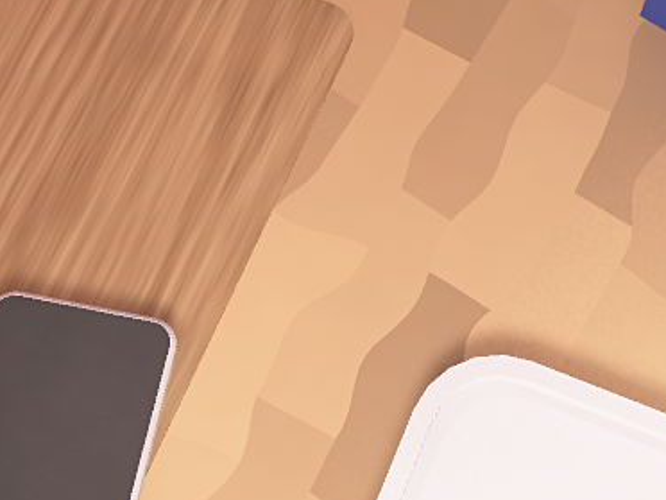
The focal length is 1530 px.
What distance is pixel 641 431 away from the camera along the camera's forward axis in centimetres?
57.2

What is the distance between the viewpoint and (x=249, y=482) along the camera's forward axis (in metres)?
0.572

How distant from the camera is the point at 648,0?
61.7cm

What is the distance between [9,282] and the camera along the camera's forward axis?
0.599 m

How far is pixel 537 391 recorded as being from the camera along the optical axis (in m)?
0.578

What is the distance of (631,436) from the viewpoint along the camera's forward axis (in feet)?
1.875

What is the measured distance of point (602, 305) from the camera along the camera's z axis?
59.2 centimetres

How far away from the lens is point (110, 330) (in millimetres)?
583
